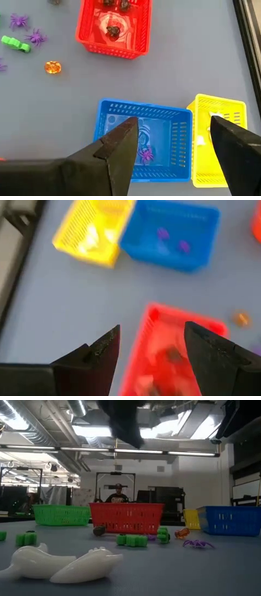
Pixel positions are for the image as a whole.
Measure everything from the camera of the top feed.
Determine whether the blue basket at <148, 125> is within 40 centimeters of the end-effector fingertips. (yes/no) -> yes
